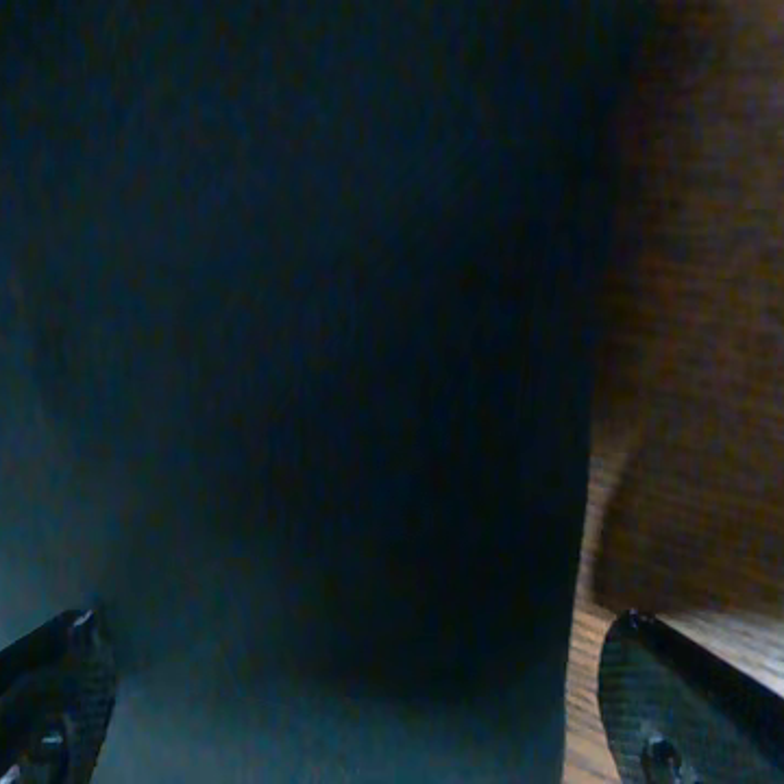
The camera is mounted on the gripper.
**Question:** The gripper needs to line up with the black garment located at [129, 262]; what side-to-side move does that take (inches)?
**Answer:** Left 1.4 in

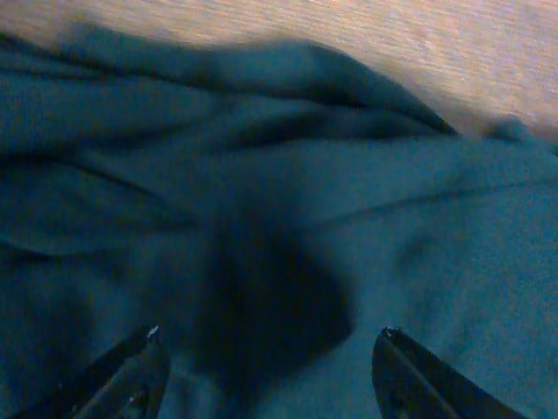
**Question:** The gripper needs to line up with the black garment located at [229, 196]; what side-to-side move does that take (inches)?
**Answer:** Left 0.6 in

